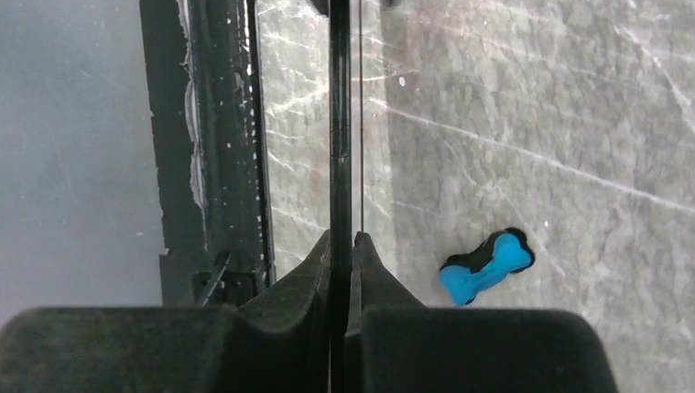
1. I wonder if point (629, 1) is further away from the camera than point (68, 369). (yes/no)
Yes
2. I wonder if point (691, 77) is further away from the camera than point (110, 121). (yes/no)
No
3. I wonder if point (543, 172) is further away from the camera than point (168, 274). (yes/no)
No
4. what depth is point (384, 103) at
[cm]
35.2 centimeters
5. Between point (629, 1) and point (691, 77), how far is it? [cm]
7.4 centimeters
